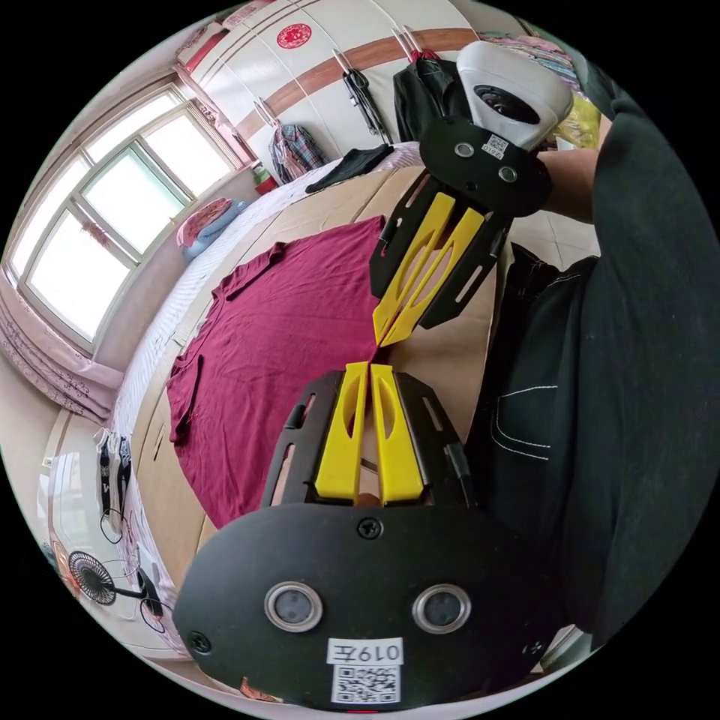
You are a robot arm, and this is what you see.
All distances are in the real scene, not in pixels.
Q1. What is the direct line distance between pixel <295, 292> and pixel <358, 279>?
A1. Around 141 millimeters.

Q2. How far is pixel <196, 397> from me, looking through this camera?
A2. Roughly 420 millimeters from the viewpoint.

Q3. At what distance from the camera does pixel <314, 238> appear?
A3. That's 478 millimeters.

